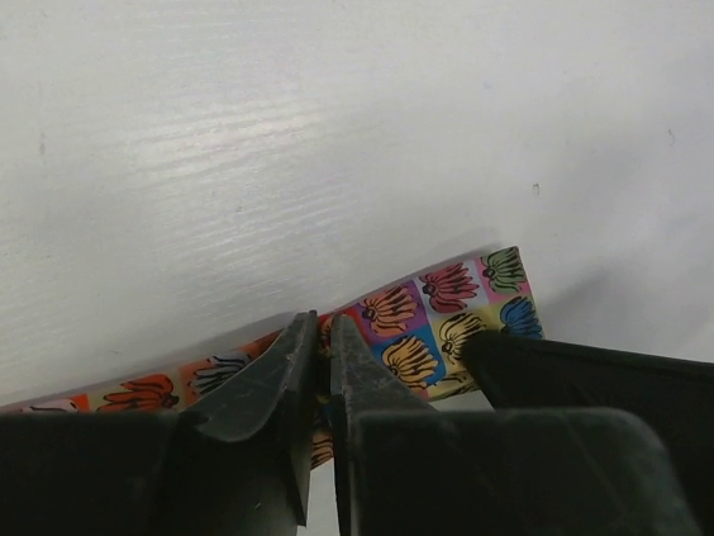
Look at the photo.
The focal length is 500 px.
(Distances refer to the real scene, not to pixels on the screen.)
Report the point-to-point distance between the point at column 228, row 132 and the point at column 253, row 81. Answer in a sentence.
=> My estimate is 17mm.
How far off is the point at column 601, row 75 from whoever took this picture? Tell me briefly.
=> About 209mm from the camera.
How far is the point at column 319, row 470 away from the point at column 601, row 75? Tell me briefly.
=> roughly 193mm
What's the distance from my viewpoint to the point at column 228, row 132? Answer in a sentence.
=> I'd estimate 139mm.
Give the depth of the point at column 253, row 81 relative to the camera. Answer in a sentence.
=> Its depth is about 141mm.
